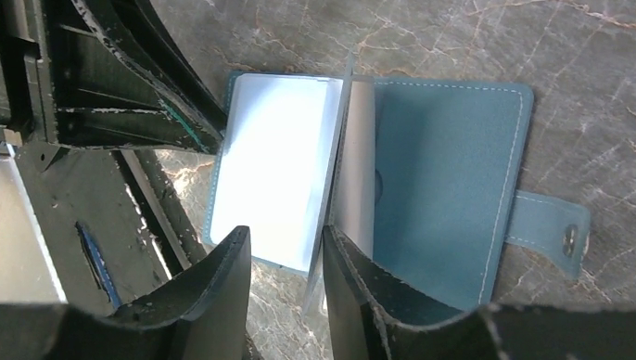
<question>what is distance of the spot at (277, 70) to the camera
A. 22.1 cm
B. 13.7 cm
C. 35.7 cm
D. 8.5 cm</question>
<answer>A</answer>
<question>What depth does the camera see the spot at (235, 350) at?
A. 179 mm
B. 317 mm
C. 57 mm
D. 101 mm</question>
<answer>D</answer>
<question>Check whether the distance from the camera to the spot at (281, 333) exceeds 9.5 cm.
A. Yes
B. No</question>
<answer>A</answer>
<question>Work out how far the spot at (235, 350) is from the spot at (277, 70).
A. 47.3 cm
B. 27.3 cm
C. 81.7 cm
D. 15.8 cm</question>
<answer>D</answer>
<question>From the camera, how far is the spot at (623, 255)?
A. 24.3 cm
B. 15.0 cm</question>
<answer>B</answer>
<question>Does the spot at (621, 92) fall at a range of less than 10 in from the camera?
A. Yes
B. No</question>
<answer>A</answer>
